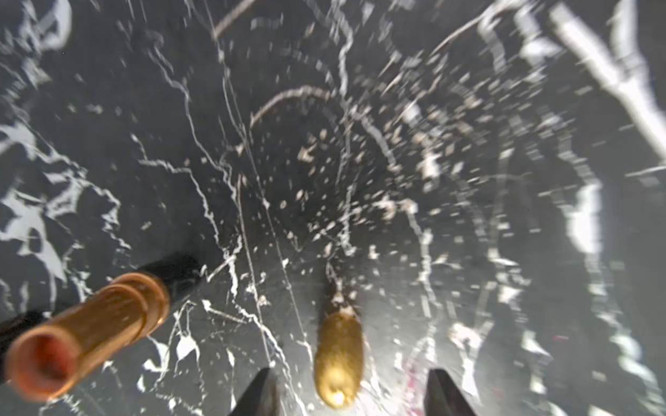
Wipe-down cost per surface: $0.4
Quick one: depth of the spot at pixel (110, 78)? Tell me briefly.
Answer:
Somewhere near 14.7 cm.
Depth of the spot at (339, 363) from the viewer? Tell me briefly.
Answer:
Estimated at 12.0 cm.
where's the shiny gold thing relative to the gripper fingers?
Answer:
between the two fingers
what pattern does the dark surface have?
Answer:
white marble-like veins
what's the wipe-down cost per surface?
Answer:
It's $0.4 per surface.
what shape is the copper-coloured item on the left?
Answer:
It's a cylinder, like a short tube.
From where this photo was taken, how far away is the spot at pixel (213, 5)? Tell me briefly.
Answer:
Its depth is about 14.2 cm.
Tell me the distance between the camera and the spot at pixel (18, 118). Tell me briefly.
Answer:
I'd say 15.1 cm.
